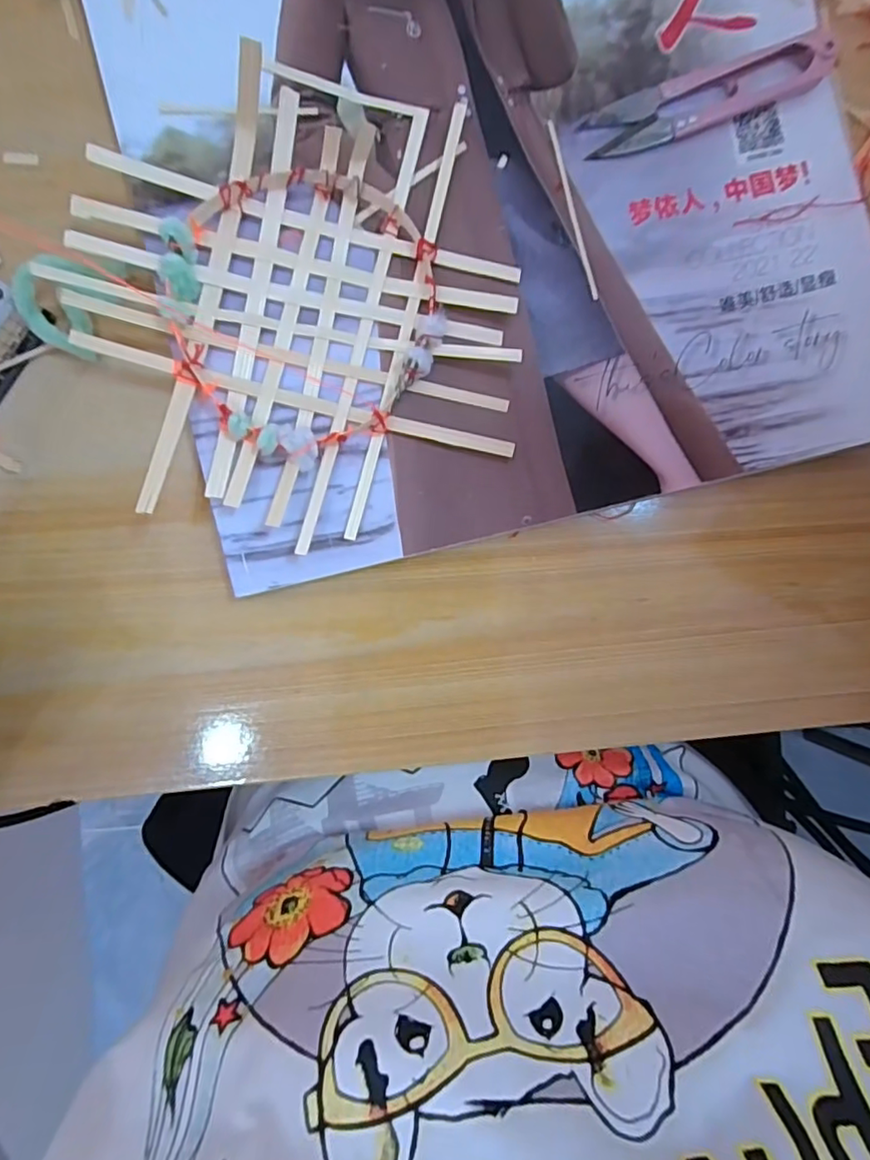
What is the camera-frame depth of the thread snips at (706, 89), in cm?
23.0
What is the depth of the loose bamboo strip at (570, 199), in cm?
23.4
